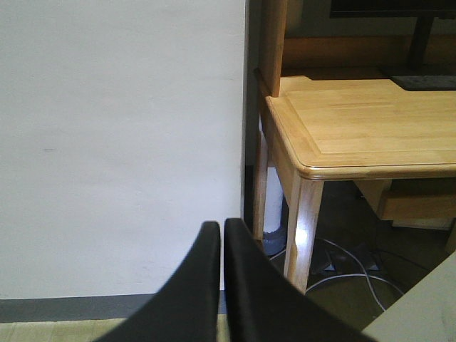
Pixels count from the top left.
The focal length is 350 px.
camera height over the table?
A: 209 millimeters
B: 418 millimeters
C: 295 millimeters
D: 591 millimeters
C

